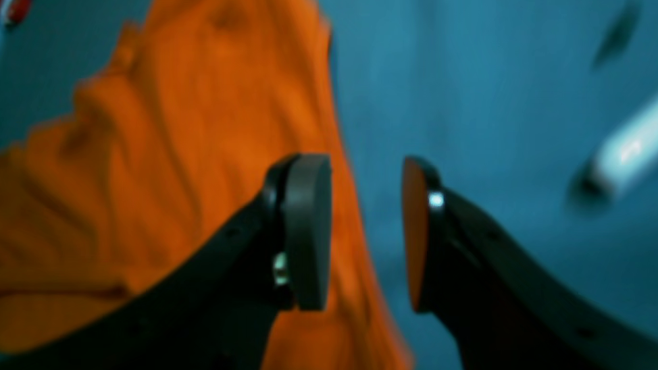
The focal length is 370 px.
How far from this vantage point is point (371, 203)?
215 mm

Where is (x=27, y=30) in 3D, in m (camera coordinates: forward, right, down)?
(0.526, -0.396, -0.205)

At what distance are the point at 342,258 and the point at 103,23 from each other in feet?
1.286

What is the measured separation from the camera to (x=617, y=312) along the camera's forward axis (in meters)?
0.145

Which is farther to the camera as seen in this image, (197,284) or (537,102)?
(537,102)

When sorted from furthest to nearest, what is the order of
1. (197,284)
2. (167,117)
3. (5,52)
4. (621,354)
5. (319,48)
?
(5,52) → (167,117) → (319,48) → (197,284) → (621,354)

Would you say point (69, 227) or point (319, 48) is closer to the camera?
point (319, 48)

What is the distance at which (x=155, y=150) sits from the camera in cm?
32.3

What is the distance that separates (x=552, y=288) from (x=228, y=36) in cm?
31.0

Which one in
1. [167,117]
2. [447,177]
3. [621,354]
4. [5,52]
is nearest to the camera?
[621,354]

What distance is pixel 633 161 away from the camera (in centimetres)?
14.4

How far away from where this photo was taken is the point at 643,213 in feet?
0.481

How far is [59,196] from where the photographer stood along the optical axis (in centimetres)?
37.6

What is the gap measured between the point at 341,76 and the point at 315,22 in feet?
0.158

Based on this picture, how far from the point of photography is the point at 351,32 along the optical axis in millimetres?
244

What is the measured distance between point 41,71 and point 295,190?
53.4 cm

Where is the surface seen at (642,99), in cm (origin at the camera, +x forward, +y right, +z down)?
(15.3, 14.0, -3.8)

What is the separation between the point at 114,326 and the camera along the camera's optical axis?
59 millimetres

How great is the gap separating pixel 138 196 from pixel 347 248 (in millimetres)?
202

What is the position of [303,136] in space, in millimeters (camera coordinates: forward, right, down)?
(249, -16, -32)

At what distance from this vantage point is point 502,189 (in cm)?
17.8

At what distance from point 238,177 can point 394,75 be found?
13.0cm

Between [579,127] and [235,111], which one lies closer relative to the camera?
[579,127]
